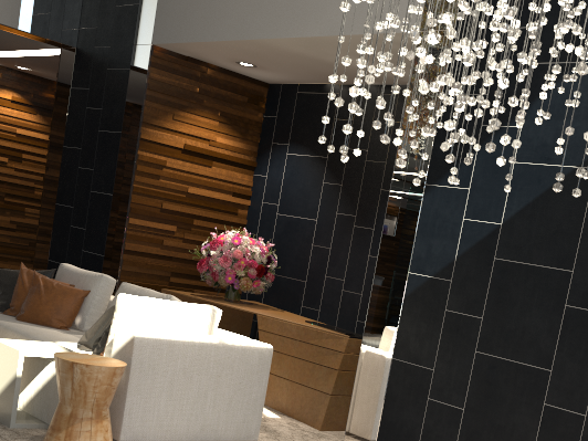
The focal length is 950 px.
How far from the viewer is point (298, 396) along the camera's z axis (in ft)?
24.3

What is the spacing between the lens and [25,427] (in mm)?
5600

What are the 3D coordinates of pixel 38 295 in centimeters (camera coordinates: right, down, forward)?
(-188, 57, 722)

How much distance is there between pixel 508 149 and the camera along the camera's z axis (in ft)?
18.5

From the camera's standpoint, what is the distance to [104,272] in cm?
899

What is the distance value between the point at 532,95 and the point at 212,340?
93.3 inches

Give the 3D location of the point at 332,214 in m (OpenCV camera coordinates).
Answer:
(0.34, -0.04, 8.67)

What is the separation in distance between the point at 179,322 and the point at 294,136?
3625 mm

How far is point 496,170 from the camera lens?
569 centimetres

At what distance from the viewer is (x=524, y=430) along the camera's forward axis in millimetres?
5214

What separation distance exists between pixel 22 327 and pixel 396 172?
2.83m

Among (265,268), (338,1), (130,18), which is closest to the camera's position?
(338,1)

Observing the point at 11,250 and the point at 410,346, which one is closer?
the point at 410,346

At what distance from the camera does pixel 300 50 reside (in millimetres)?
7744

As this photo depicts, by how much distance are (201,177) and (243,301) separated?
4.03 ft

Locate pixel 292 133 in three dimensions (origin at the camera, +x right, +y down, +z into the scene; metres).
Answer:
(0.00, -0.79, 9.27)

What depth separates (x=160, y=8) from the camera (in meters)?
8.80

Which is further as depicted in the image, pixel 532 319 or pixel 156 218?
pixel 156 218

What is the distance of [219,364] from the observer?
232 inches

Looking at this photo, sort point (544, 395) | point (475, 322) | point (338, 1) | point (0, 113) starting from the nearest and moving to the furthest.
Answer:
point (544, 395), point (475, 322), point (338, 1), point (0, 113)

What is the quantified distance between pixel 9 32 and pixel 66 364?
215 inches

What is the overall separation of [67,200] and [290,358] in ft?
10.7

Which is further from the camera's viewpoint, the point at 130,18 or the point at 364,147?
the point at 130,18
